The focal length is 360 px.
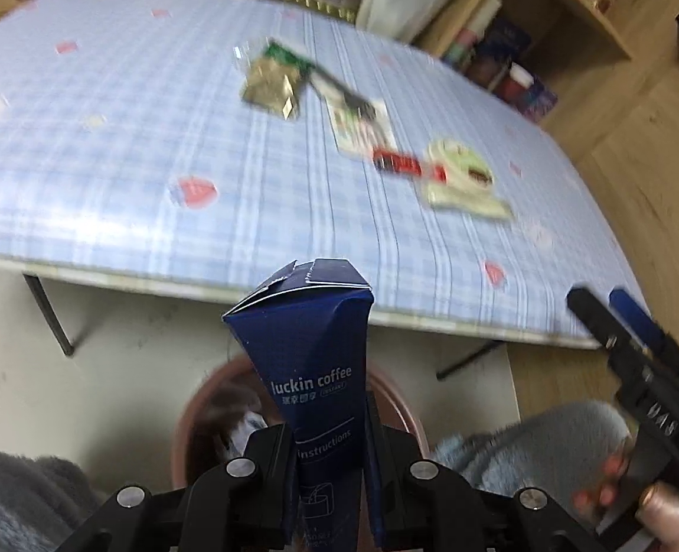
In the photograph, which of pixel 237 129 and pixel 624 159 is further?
pixel 624 159

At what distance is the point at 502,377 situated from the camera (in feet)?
3.028

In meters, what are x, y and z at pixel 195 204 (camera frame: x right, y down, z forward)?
(-0.090, -0.046, 0.213)

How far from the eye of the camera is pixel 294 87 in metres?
0.301

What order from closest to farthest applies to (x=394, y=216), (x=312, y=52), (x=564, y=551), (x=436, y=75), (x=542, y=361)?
(x=564, y=551) → (x=394, y=216) → (x=312, y=52) → (x=436, y=75) → (x=542, y=361)

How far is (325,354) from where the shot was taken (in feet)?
0.290

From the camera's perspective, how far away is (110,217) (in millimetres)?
188

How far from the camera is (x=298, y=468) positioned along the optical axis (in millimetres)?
87

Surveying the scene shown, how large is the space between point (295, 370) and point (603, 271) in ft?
1.894

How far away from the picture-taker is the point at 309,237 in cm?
23.9

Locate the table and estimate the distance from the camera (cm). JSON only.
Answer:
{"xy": [97, 191], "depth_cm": 18.9}

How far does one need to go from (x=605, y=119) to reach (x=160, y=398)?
1.214 meters

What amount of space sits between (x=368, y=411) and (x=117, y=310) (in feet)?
2.222

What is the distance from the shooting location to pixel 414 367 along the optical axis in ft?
2.696

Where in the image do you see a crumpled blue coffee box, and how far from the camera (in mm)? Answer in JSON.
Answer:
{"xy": [310, 422], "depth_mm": 88}

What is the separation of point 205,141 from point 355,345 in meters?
0.224

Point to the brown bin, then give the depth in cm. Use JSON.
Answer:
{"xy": [395, 404], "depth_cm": 37.7}

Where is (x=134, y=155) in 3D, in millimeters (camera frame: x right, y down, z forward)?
(-141, -87, 215)

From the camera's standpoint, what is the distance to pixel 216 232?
21.4 centimetres
